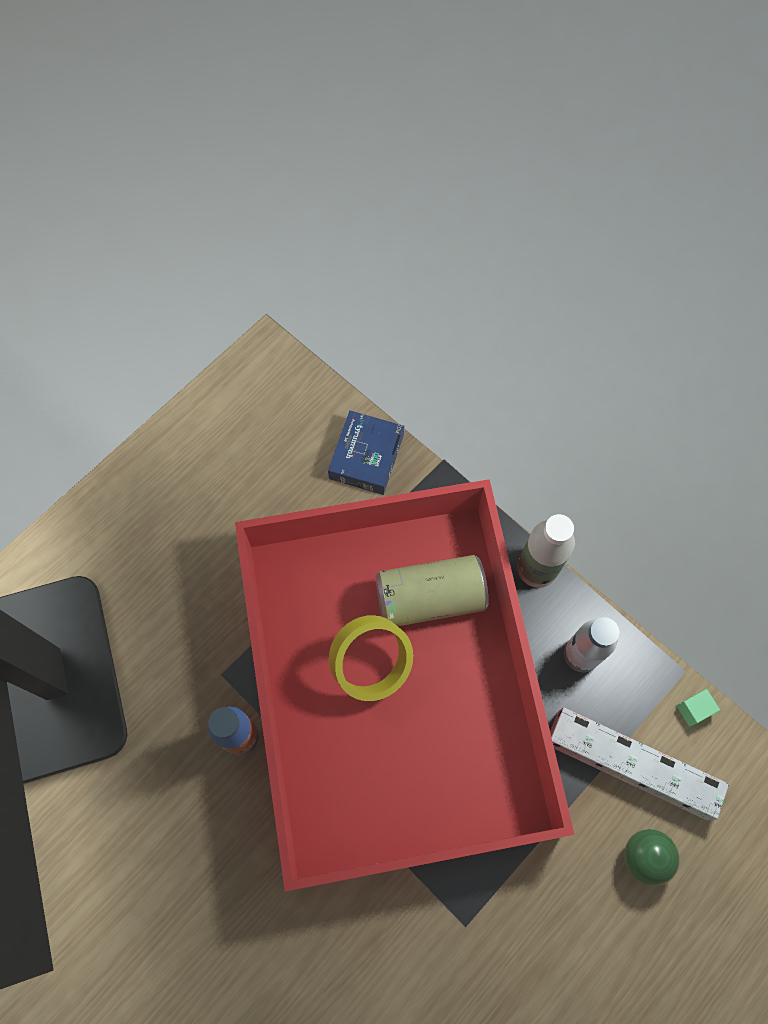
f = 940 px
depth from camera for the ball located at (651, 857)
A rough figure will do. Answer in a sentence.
The depth is 971 mm.
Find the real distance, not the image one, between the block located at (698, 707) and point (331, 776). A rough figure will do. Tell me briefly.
Close to 419 mm.
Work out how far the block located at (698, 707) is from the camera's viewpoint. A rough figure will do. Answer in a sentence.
The depth is 1050 mm.
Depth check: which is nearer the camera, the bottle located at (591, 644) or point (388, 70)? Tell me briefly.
the bottle located at (591, 644)
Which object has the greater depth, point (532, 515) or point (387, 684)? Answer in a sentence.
Point (532, 515) is further.
